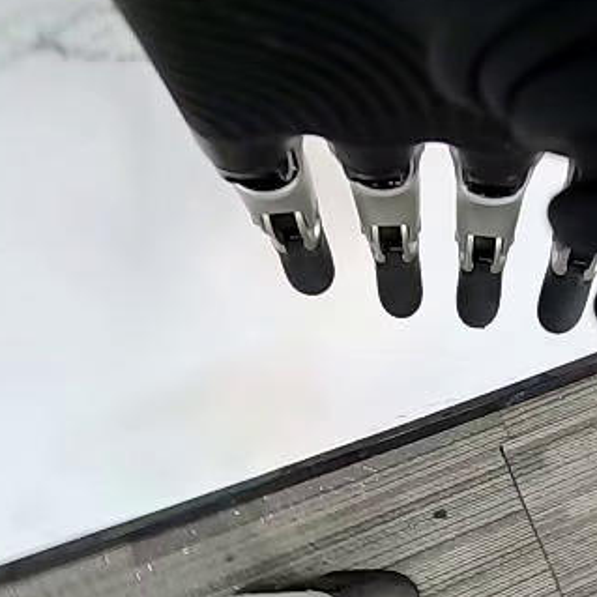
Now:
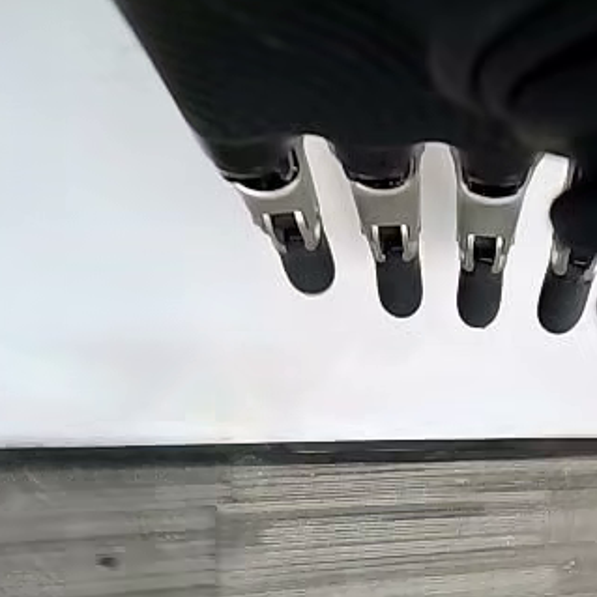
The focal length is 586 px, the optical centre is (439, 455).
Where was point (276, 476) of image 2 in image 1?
[535, 408]
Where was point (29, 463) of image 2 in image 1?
[356, 455]
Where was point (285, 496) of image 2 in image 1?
[548, 422]
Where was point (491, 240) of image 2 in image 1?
on the gripper
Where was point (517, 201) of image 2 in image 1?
on the gripper
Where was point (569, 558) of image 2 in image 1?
out of view
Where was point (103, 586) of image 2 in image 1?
[444, 534]
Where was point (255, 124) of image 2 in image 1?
on the gripper
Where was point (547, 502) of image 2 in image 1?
out of view
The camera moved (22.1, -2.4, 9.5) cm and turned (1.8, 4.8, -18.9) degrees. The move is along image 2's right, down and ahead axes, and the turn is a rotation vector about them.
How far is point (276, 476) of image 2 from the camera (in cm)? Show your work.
Same point in image 1: (535, 408)
Lens distortion: small
Corrected for the turn = (535, 408) rotated by (-1.8, -4.8, 18.9) degrees = (493, 452)
Parallax in x = 493 - 276 = 217 px
Pixels from centre = 493 - 439 = 54 px
Depth = (focal length * move right - pixels from centre * move ahead) / parallax = (586 * 22.1 - 54 * 9.5) / 217 = (12950.6 - 513) / 217 = 12437.6 / 217 = 57.3 cm
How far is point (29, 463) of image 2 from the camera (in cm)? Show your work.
Same point in image 1: (356, 455)
Lens distortion: small
Corrected for the turn = (356, 455) rotated by (-1.8, -4.8, 18.9) degrees = (308, 438)
Parallax in x = 308 - 29 = 279 px
Pixels from centre = 308 - 439 = -131 px
Depth = (focal length * move right - pixels from centre * move ahead) / parallax = (586 * 22.1 - (-131) * 9.5) / 279 = (12950.6 - (-1244.5)) / 279 = 14195.1 / 279 = 50.9 cm
